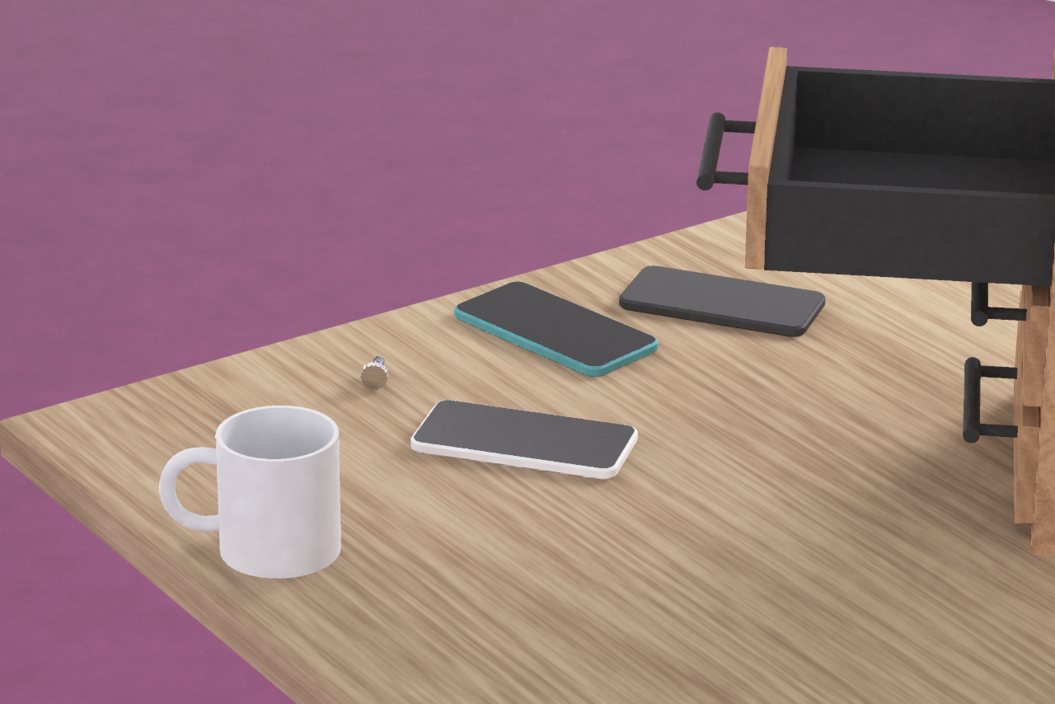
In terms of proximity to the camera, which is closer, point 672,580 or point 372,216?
point 672,580

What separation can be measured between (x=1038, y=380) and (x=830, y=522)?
0.17 m

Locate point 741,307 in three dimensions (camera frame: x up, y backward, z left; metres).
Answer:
(0.033, -2.531, -0.156)

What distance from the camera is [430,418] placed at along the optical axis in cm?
236.7

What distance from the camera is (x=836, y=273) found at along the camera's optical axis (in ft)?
7.12

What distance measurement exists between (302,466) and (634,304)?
1.496 feet

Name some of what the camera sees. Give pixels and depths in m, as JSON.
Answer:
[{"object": "phone", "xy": [525, 439], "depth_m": 2.339}]

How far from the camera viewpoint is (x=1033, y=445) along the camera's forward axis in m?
2.20

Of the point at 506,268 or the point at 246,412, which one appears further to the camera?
the point at 506,268

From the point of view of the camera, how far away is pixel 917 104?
2.33 m

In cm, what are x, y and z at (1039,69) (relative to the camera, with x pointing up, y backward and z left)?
(41.3, -507.0, -74.9)

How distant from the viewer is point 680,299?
2.54 m

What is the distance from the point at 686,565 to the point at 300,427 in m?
0.26

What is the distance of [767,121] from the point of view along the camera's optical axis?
2.21 meters

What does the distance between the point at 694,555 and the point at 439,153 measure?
2.60m

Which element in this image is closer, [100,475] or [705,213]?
[100,475]

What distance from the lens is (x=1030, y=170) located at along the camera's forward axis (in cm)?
231.6

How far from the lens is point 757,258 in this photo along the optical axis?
2.17 metres
